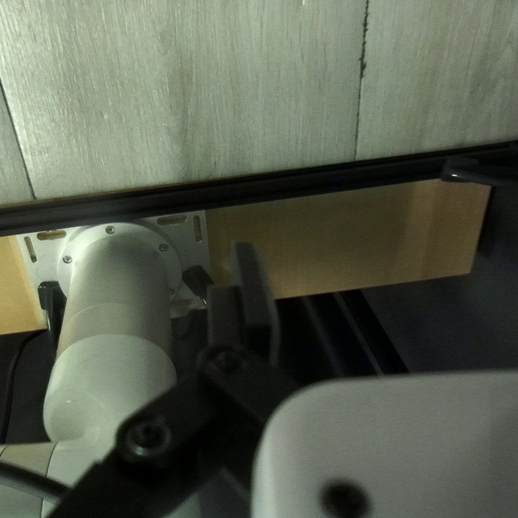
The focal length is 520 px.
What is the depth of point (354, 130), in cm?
47.7
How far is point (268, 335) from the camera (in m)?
0.113
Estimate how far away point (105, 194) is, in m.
0.492
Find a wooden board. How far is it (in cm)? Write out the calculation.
Location: (357, 241)
Opposite edges: (211, 259), (482, 222)
Apparent size = √((482 - 211)² + (259 - 222)²) = 274 px
Physical size ≈ 28.6 cm
Distance = focal length · physical size / apparent size = 520 · 28.6 / 274 = 54.3 cm
